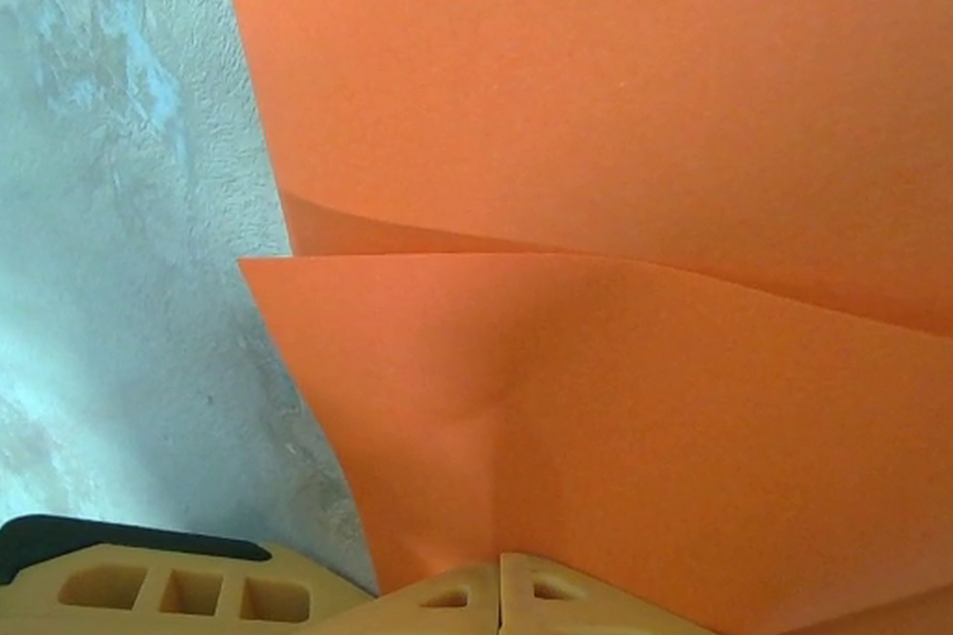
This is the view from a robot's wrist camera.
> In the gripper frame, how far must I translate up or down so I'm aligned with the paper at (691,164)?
0.06 m up
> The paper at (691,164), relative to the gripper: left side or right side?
right
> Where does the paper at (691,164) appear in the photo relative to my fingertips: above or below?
above
